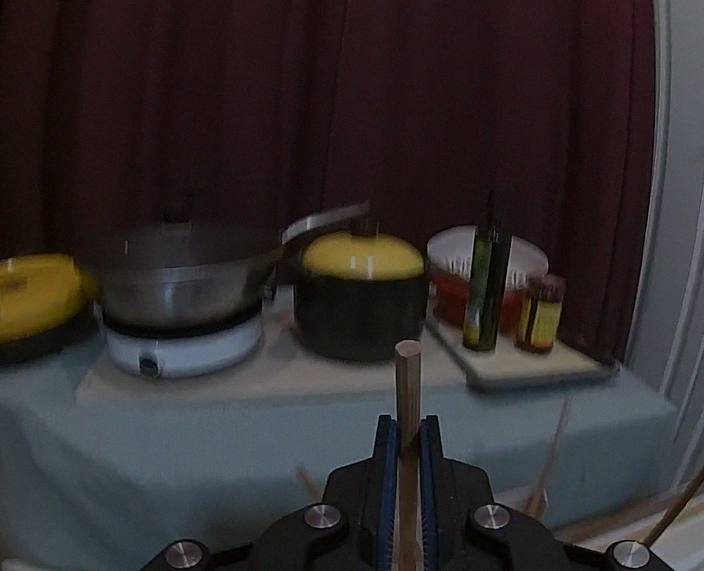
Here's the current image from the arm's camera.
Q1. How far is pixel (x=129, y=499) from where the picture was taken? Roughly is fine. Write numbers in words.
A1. four hundred fifty-nine millimetres

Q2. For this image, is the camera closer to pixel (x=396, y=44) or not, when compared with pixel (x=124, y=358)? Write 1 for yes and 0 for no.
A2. 0

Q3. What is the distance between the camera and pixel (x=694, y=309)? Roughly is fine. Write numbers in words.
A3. eight hundred thirty-one millimetres

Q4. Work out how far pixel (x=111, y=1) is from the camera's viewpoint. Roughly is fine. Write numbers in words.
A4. seven hundred nine millimetres

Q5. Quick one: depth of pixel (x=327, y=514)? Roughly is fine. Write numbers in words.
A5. seventy-six millimetres

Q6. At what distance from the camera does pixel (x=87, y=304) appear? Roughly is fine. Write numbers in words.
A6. six hundred eight millimetres

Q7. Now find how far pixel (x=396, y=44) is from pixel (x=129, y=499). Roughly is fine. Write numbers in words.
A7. nine hundred forty-nine millimetres

